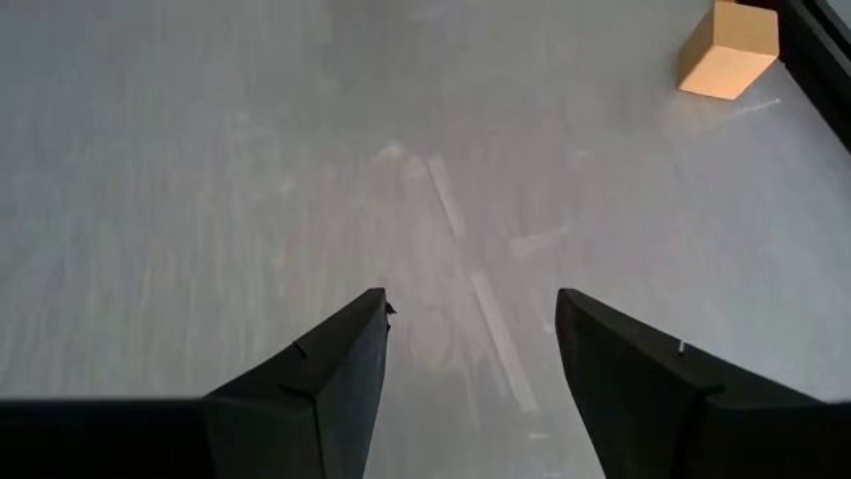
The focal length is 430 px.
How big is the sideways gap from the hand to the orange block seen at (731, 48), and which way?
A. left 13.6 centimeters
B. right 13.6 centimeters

B. right 13.6 centimeters

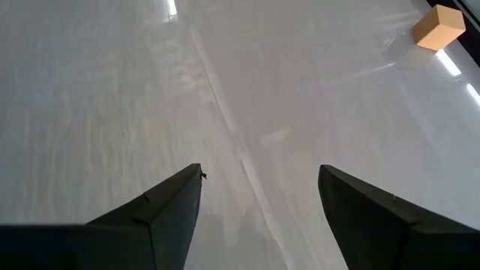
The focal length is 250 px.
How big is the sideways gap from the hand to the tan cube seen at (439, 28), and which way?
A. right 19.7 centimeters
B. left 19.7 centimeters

A. right 19.7 centimeters

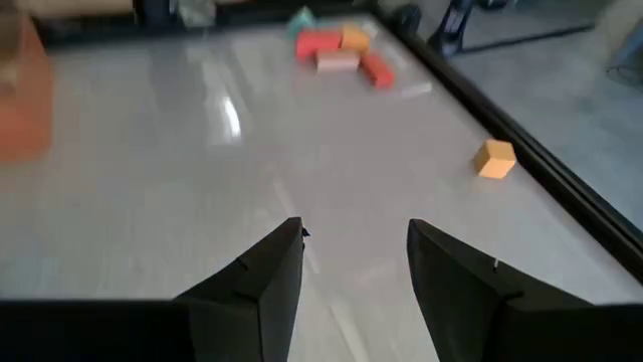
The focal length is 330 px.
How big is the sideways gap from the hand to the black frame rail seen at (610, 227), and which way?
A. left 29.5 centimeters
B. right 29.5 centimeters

B. right 29.5 centimeters

